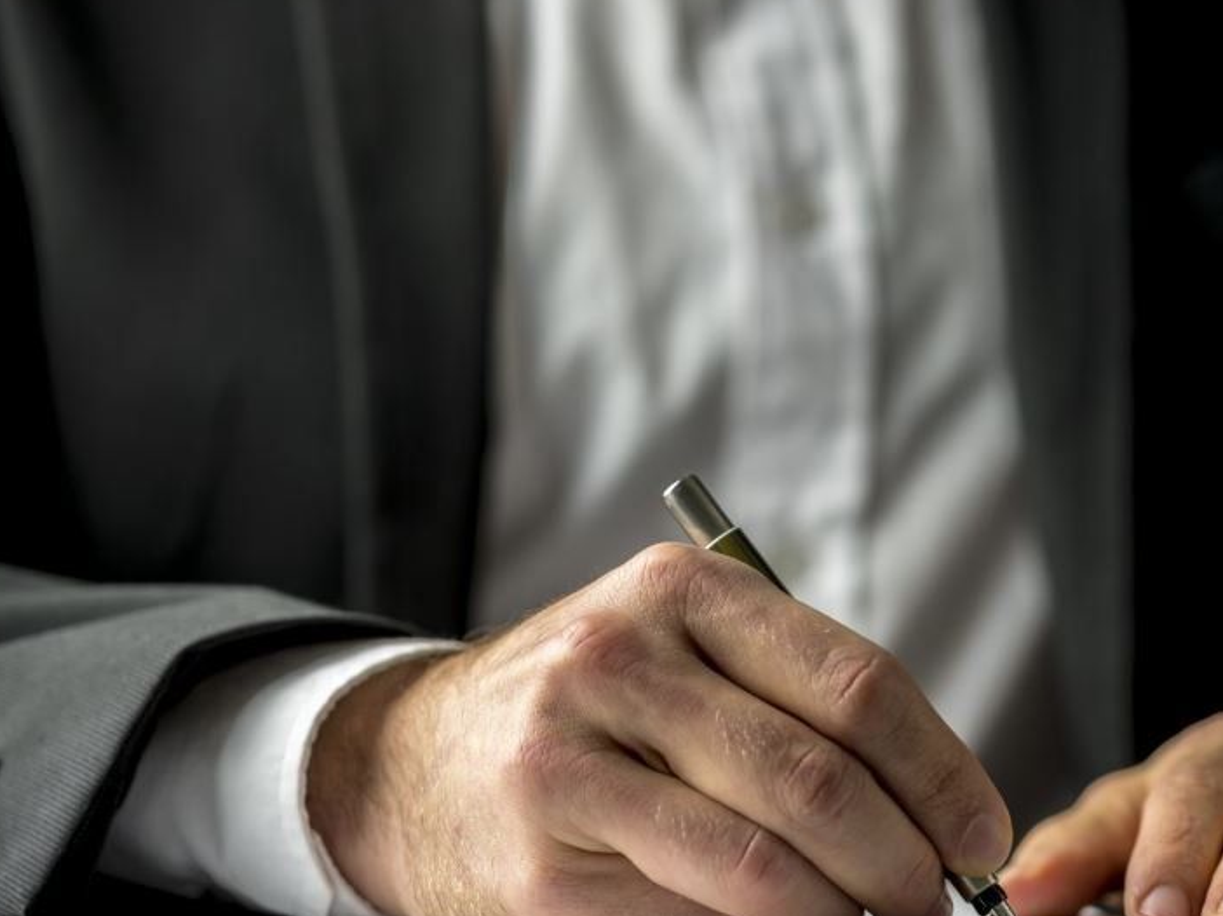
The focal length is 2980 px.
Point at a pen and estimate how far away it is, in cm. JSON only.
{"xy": [743, 549], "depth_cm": 56.5}
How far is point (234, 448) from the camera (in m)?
0.778
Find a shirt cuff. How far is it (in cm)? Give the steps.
Position in the image: (250, 786)
Edges: (180, 890), (340, 643)
Apparent size = √((340 - 180)² + (890 - 643)²) = 294 px
Real size ≈ 6.1 cm
Distance = focal length · real size / apparent size = 2980 · 6.1 / 294 = 61.8 cm
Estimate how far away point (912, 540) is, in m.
0.806
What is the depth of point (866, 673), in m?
0.522
